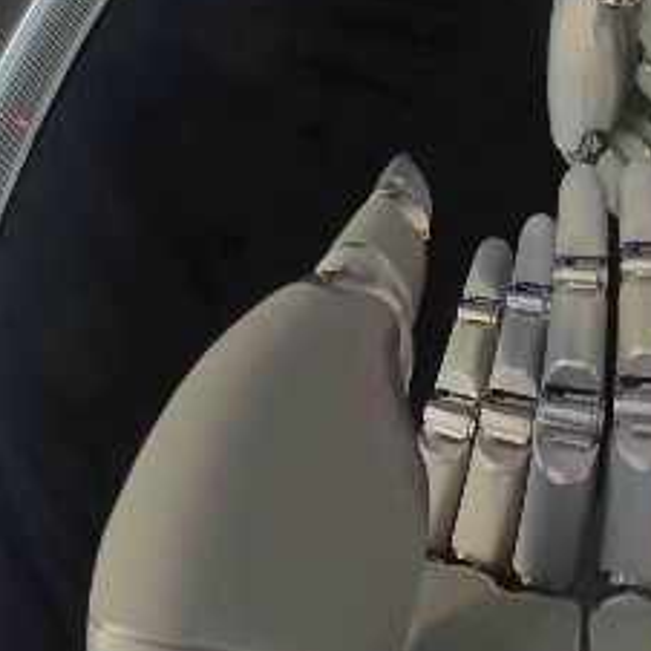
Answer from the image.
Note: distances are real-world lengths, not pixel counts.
How far from the spot at (53,534) is the spot at (159,275)? No need to be exact.
47 cm

Tell me how far into the scene the spot at (27,231) sits, measured from the camera. No need to be exact.
88 cm

Could you estimate how far the spot at (344,79) is from the camera? No need to be exact.
65 cm

Estimate depth: the spot at (347,15). No need to be exact.
68 cm

Can you tell how far the spot at (159,275) is from the camera? No need to be exact.
68 cm

Depth estimate for the spot at (341,64), please. No need to be exact.
66 cm

